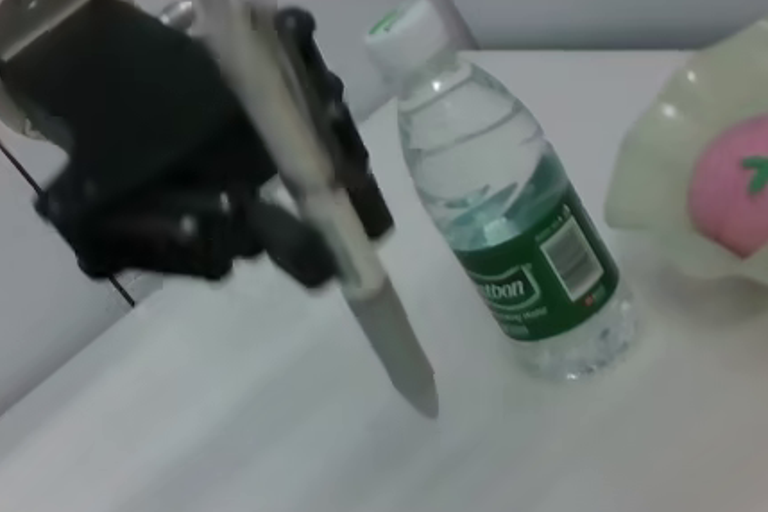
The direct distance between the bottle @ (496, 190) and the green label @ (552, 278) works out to 4.7 cm.
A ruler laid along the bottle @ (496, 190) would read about 18.1 cm.
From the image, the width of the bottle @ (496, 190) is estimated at 5.7 cm.
